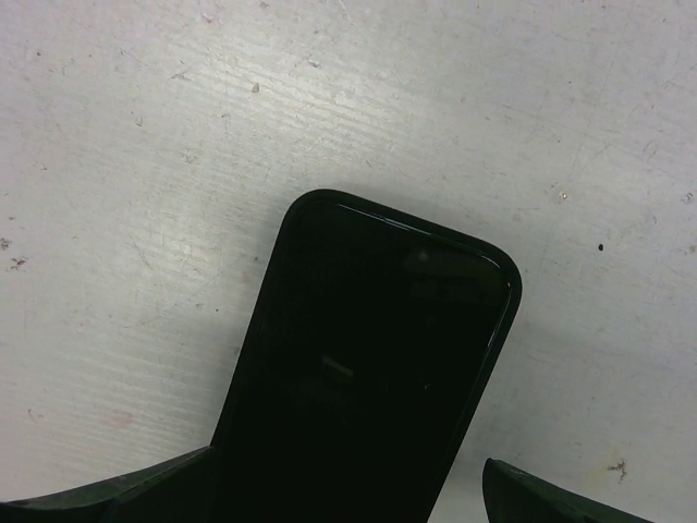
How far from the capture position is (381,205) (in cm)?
12.3

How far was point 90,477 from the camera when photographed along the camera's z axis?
0.16 metres

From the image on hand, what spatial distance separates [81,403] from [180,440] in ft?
0.12

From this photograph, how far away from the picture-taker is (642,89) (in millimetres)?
123

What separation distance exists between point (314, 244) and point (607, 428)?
0.13 meters

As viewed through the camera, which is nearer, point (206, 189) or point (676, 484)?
point (206, 189)

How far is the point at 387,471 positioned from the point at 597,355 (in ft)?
0.27

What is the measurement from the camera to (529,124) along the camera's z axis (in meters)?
0.12

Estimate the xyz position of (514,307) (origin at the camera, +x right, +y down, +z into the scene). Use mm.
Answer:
(50, 14, 126)

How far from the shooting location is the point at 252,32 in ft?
0.39

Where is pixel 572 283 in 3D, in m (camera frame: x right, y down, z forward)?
(0.074, 0.008, 0.139)

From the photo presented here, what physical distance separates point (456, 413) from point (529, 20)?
116 mm

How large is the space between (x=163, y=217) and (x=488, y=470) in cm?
11.9

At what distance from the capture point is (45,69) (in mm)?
121

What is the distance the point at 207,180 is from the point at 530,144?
98 mm

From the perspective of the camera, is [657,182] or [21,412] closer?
[657,182]

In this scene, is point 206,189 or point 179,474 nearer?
point 179,474

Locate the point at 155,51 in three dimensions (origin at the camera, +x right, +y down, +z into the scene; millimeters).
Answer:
(-54, -59, 120)

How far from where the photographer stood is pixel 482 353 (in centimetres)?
12.8

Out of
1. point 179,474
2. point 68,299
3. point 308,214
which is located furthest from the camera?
point 68,299

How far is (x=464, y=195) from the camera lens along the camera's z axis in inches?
5.17

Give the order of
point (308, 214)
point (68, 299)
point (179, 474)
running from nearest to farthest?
1. point (179, 474)
2. point (308, 214)
3. point (68, 299)

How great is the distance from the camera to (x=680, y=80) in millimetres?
122
